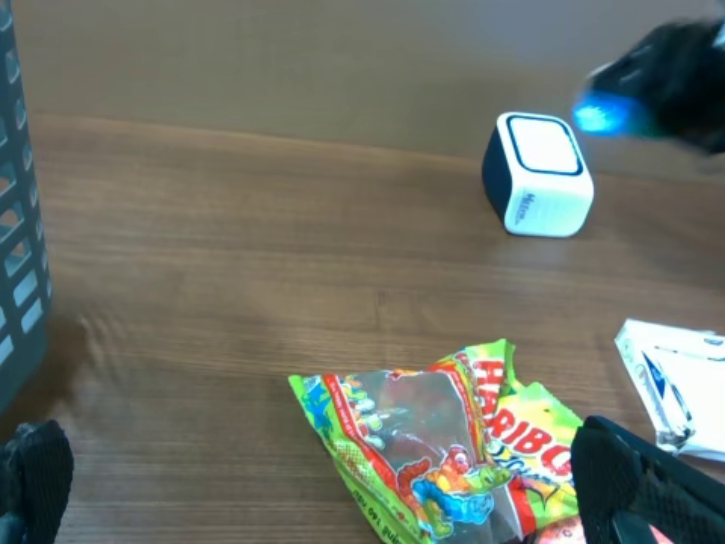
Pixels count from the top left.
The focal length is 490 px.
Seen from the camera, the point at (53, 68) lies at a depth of 54.2 centimetres.
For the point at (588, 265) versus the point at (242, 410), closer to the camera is the point at (242, 410).
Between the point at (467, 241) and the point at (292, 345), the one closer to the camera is the point at (292, 345).
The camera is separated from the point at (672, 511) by 7.1 centimetres.
